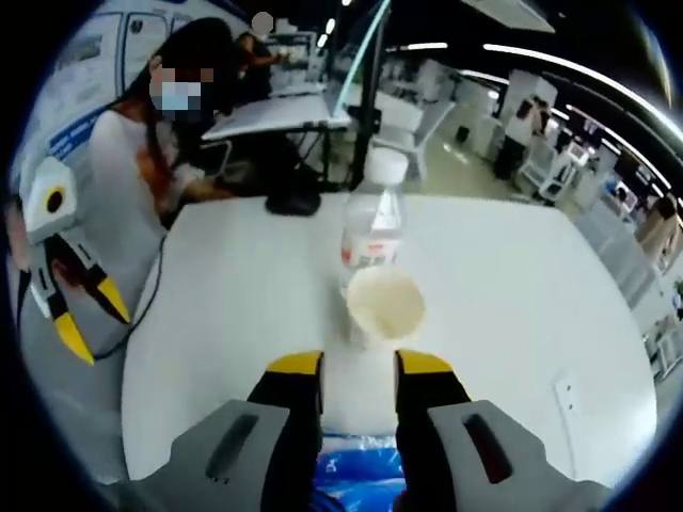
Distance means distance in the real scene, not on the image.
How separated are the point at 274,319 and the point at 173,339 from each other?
0.452ft

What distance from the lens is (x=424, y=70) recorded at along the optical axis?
2924 millimetres

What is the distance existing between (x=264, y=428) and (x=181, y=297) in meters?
0.279

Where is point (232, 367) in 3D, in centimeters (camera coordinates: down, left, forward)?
(12.3, 12.5, 19.0)

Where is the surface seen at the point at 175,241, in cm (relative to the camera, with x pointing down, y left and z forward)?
(-1.5, 30.2, 30.2)

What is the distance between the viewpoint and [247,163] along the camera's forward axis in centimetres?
128.2

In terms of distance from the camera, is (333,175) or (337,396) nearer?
(337,396)

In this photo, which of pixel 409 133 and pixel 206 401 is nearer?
pixel 206 401

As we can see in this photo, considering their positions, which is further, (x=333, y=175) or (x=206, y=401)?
(x=333, y=175)

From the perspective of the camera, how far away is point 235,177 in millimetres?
1306

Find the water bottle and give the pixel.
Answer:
(372, 226)

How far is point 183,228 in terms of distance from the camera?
0.324 metres

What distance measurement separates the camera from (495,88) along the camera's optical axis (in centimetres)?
245.0

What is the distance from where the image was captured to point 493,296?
0.949 feet

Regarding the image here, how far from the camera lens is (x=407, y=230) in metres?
0.373

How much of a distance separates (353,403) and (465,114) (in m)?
4.426

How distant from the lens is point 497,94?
2.475 m

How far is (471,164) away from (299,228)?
134.32 inches
